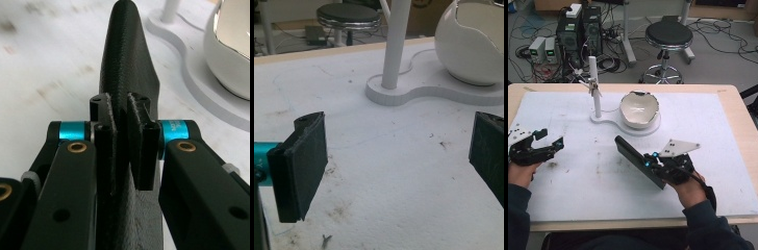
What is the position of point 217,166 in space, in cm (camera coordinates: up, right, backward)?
(-1.2, 2.7, -7.0)

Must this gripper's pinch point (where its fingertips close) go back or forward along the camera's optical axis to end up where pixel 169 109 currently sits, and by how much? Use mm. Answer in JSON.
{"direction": "forward", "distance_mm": 144}

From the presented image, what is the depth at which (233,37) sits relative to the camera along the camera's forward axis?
263mm

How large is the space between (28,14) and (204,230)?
15.36 inches

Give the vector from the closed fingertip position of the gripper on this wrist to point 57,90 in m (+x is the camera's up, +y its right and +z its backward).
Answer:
(0.046, -0.073, -0.141)

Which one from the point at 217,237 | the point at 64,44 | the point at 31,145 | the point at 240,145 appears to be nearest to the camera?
the point at 217,237

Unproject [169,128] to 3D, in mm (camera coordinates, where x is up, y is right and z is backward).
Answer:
(-1, 17, -92)

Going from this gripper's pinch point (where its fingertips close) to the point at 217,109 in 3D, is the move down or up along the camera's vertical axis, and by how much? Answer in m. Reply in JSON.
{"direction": "up", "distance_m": 0.023}

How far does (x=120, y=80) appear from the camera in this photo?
118 mm

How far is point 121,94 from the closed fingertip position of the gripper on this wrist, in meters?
0.02

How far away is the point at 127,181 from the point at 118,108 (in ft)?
0.11

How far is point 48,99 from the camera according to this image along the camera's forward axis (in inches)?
9.56

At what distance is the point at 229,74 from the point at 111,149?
0.19 metres

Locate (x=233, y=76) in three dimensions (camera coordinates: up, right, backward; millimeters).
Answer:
(46, 103, -229)

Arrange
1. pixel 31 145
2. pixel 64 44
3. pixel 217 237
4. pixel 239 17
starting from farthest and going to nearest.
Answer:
pixel 64 44, pixel 239 17, pixel 31 145, pixel 217 237

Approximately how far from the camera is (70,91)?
0.26m

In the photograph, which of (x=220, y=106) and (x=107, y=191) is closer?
(x=107, y=191)

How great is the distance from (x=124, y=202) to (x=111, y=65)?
0.07 meters

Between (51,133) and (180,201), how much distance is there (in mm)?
55

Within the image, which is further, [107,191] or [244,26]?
[244,26]

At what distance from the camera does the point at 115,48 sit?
0.432 feet

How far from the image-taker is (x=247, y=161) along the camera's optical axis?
230mm

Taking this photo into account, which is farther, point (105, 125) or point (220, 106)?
point (220, 106)

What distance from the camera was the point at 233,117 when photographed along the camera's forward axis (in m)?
0.25

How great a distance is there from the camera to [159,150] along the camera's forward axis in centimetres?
9.1

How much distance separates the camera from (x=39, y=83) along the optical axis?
256mm

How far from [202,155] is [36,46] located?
0.951 feet
